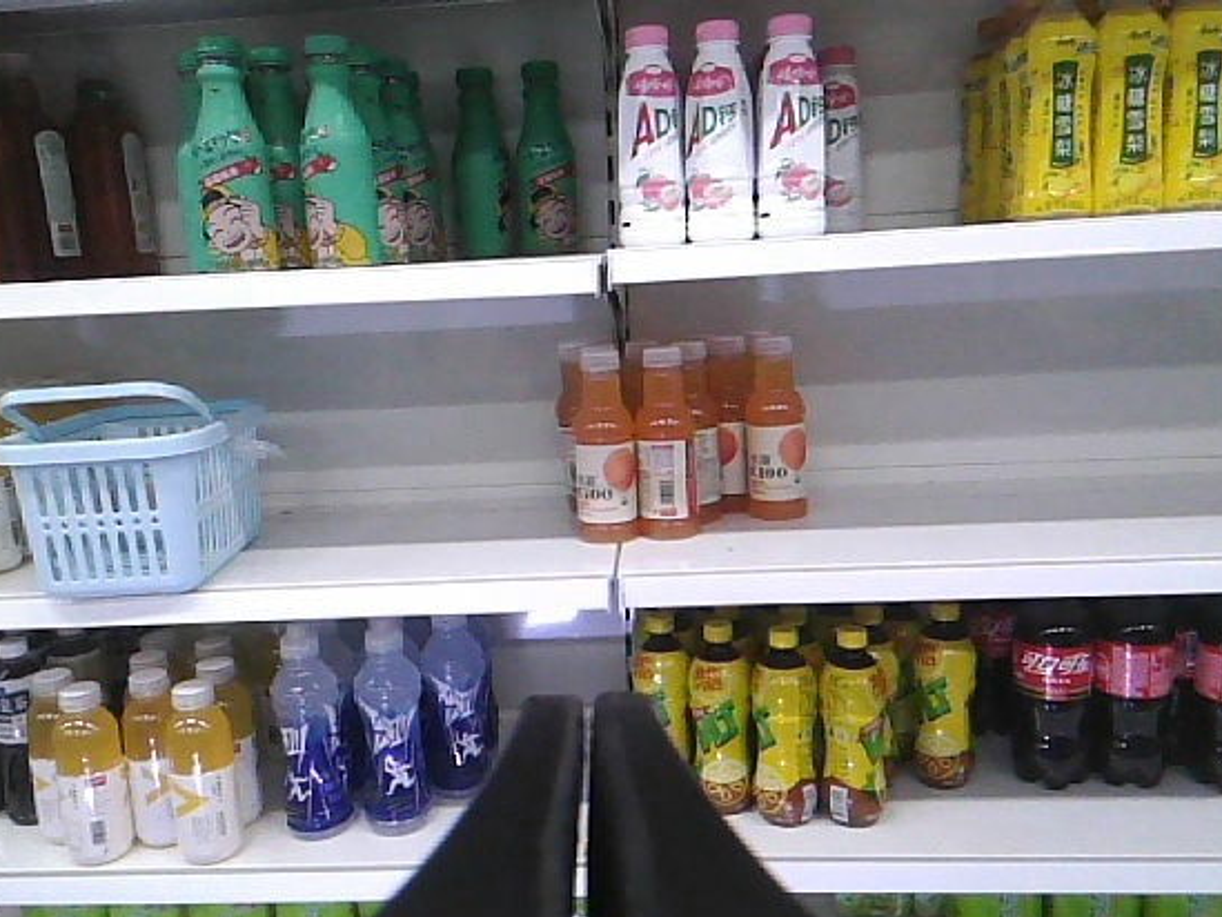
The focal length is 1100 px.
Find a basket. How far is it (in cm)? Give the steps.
Location: (136, 495)
Endpoints: (16, 489), (257, 489)
Apparent size = 257 - 16 = 241 px
Physical size ~ 23.9 cm
Distance = focal length * physical size / apparent size = 1100 * 23.9 / 241 = 109.1 cm
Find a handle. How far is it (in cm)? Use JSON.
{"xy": [116, 390], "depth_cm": 99.0}
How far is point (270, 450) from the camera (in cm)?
124.6
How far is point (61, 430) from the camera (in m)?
1.12
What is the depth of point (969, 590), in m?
1.00
